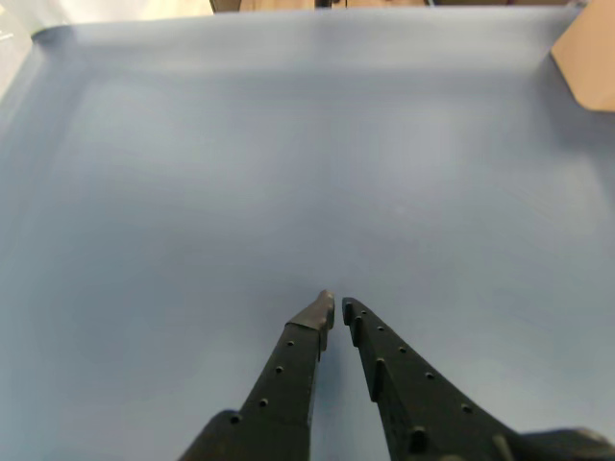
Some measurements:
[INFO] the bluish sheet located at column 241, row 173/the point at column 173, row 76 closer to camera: the bluish sheet located at column 241, row 173
